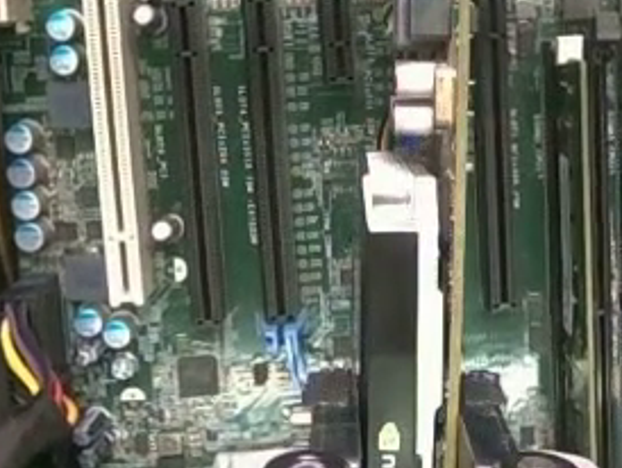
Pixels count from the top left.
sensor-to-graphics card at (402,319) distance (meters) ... 0.13
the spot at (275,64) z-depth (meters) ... 0.24
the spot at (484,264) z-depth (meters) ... 0.25
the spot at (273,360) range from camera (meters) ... 0.26
